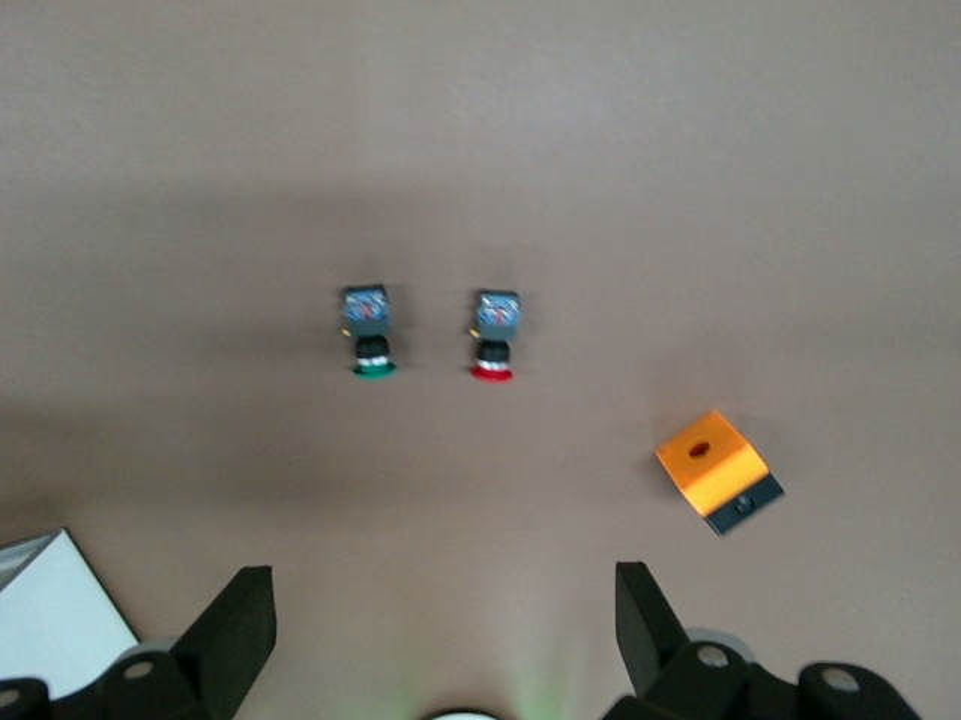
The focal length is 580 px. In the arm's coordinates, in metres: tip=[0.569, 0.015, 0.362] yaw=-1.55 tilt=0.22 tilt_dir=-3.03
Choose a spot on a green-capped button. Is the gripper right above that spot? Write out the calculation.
Green-capped button: at (368, 335)
Where the gripper would land: (457, 291)
Gap right in the picture ≈ -0.076 m
Gap up in the picture ≈ -0.031 m
Picture right, in the arm's axes = (cos(yaw), sin(yaw)) = (cos(-1.55), sin(-1.55)) = (0.021, -1.000)
Picture up, in the arm's axes = (-sin(yaw), cos(yaw)) = (1.000, 0.021)
Move = gap right × picture right + gap up × picture up = -0.076 × (0.021, -1.000) + (-0.031) × (1.000, 0.021) = (-0.033, 0.075) m
Target = tip + move = (0.569, 0.015) + (-0.033, 0.075) = (0.536, 0.090) m
Length of the move = √((-0.033)² + 0.075²) = 0.082 m
Lined up (within 0.02 m)? 0.082 ≥ 0.02, so no
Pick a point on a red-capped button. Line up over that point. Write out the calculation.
Red-capped button: at (494, 335)
Where the gripper would land: (457, 291)
Gap right in the picture ≈ 0.031 m
Gap up in the picture ≈ -0.033 m
Picture right, in the arm's axes = (cos(yaw), sin(yaw)) = (cos(-1.55), sin(-1.55)) = (0.021, -1.000)
Picture up, in the arm's axes = (-sin(yaw), cos(yaw)) = (1.000, 0.021)
Move = gap right × picture right + gap up × picture up = 0.031 × (0.021, -1.000) + (-0.033) × (1.000, 0.021) = (-0.032, -0.032) m
Target = tip + move = (0.569, 0.015) + (-0.032, -0.032) = (0.537, -0.017) m
Length of the move = √((-0.032)² + (-0.032)²) = 0.045 m
Lined up already (within 0.02 m)? 0.045 ≥ 0.02, so no
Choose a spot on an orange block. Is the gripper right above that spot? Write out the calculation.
Orange block: at (719, 473)
Where the gripper would land: (457, 291)
Gap right in the picture ≈ 0.223 m
Gap up in the picture ≈ -0.147 m
Picture right, in the arm's axes = (cos(yaw), sin(yaw)) = (cos(-1.55), sin(-1.55)) = (0.021, -1.000)
Picture up, in the arm's axes = (-sin(yaw), cos(yaw)) = (1.000, 0.021)
Move = gap right × picture right + gap up × picture up = 0.223 × (0.021, -1.000) + (-0.147) × (1.000, 0.021) = (-0.142, -0.226) m
Target = tip + move = (0.569, 0.015) + (-0.142, -0.226) = (0.427, -0.211) m
Length of the move = √((-0.142)² + (-0.226)²) = 0.267 m
Lined up (within 0.02 m)? 0.267 ≥ 0.02, so no
